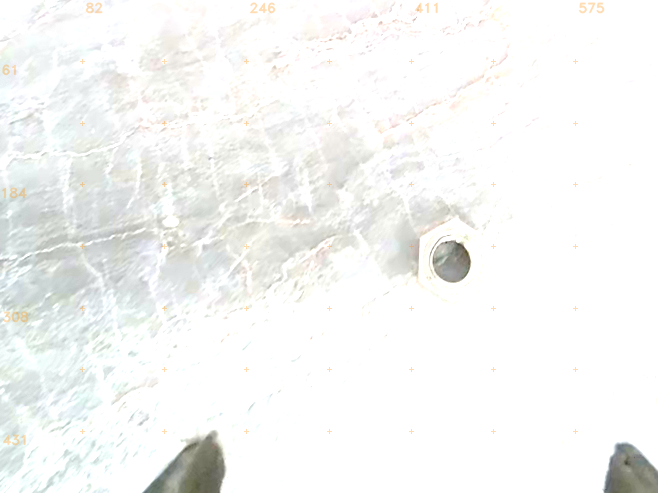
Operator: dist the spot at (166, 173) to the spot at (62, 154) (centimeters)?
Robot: 3.7 cm
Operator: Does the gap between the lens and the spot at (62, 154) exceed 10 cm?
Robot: yes
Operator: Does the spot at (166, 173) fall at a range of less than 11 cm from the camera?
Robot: no
